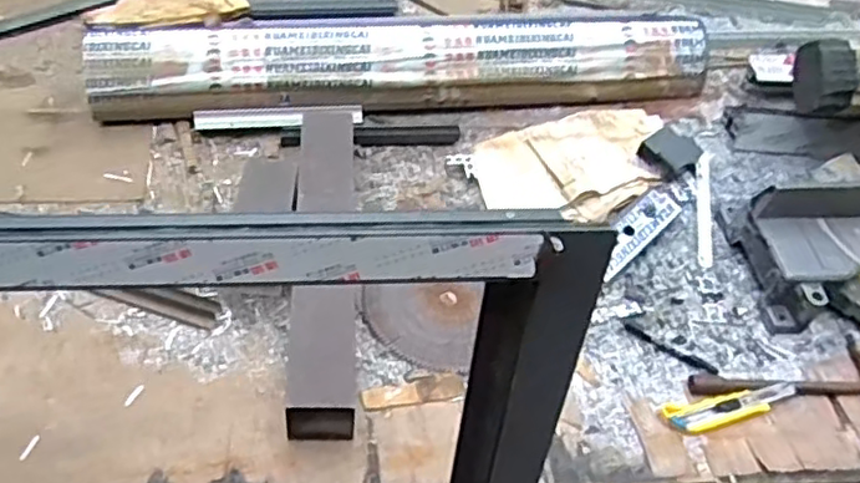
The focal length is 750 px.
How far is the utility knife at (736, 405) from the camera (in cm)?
95.8
